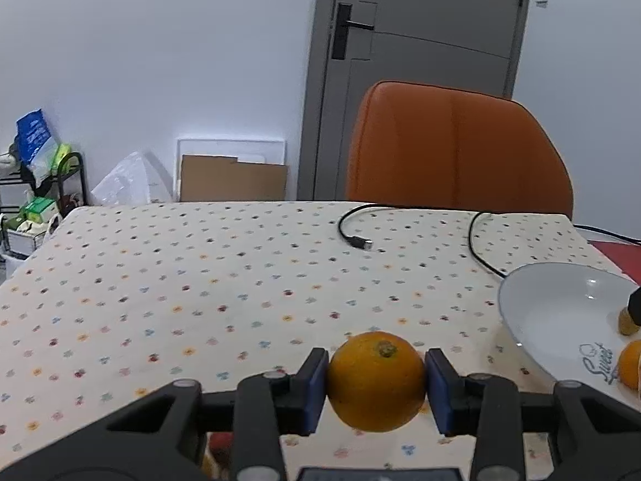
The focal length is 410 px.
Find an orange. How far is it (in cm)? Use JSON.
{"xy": [376, 378], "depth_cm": 13.0}
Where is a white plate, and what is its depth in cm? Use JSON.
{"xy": [559, 311], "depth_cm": 34.3}
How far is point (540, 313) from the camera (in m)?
0.33
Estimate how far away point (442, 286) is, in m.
0.38
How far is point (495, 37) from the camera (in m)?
1.53
